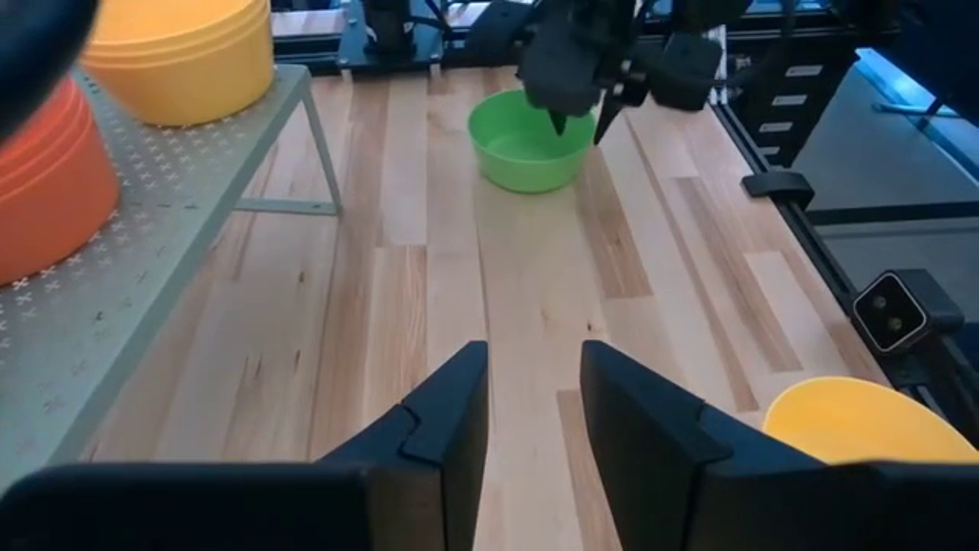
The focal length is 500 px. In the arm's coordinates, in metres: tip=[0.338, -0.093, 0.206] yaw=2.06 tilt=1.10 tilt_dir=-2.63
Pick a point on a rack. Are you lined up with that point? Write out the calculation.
Rack: at (138, 260)
Spot straight below the gripper: below the image
Offset right in the image ≈ -0.184 m
Offset up in the image ≈ 0.108 m
Image right, in the arm's axes = (cos(yaw), sin(yaw)) = (cos(2.06), sin(2.06)) = (-0.470, 0.883)
Image up, in the arm's axes = (-sin(yaw), cos(yaw)) = (-0.883, -0.470)
Move = offset right × image right + offset up × image up = -0.184 × (-0.470, 0.883) + 0.108 × (-0.883, -0.470) = (-0.009, -0.213) m
Target = tip + move = (0.338, -0.093) + (-0.009, -0.213) = (0.329, -0.306) m
Length of the move = √((-0.009)² + (-0.213)²) = 0.213 m
Lined up (within 0.02 m)? 0.213 ≥ 0.02, so no
